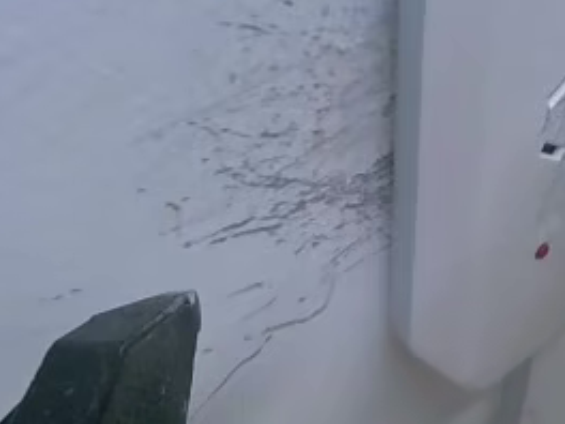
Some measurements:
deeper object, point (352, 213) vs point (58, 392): Point (352, 213)
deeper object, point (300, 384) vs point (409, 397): Point (409, 397)
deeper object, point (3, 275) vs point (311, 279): Point (311, 279)
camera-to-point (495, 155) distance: 14.6 centimeters
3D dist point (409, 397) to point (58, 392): 13.5 centimeters
